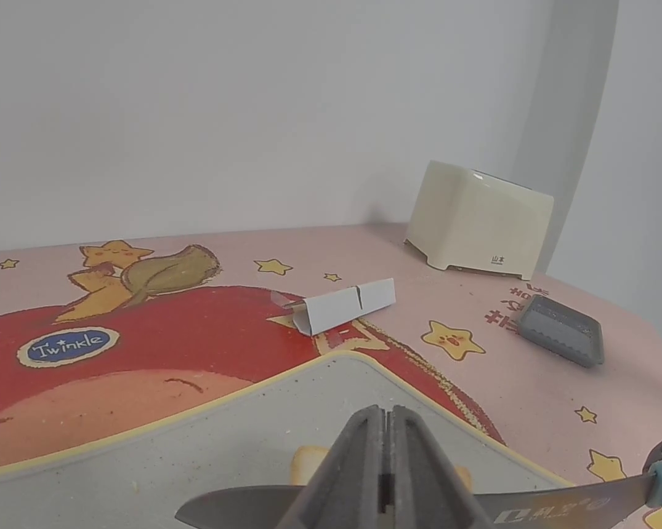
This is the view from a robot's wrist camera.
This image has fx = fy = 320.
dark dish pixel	<561, 342>
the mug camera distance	Not in frame
